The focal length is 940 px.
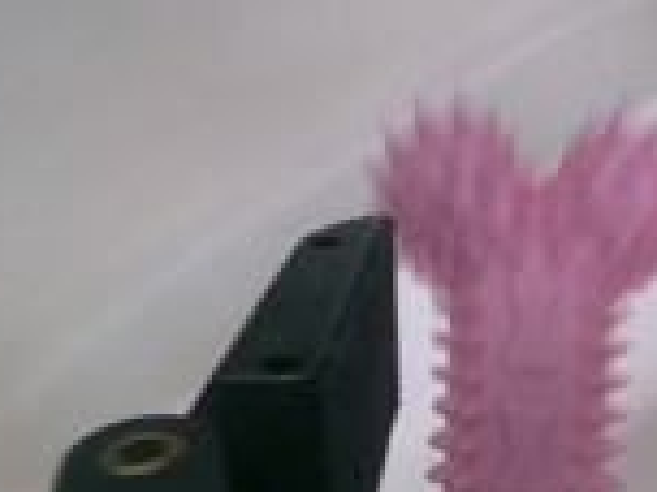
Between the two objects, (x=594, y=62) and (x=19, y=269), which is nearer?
(x=19, y=269)

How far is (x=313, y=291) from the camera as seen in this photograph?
0.091m

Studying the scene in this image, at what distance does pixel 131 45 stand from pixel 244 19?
0.027 m

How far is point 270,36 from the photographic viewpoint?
22.8 cm

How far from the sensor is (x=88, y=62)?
0.676 ft

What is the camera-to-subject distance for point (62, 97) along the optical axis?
209 millimetres

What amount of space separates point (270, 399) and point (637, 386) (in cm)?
18.3

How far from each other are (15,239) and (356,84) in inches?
3.68

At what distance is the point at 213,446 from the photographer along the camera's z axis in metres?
0.073

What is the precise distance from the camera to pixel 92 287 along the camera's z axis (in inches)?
10.30

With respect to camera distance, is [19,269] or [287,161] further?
[287,161]

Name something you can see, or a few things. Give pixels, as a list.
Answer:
- bone (577, 394)
- pink spiky bone-shaped chew toy (529, 433)

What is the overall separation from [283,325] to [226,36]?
14.6 centimetres

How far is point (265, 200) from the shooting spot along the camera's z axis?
0.266 metres

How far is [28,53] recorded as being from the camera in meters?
0.196

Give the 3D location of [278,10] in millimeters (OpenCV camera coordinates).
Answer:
(-10, -54, 222)

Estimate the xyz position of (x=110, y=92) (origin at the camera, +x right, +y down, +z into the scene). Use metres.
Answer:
(-0.046, -0.033, 0.216)
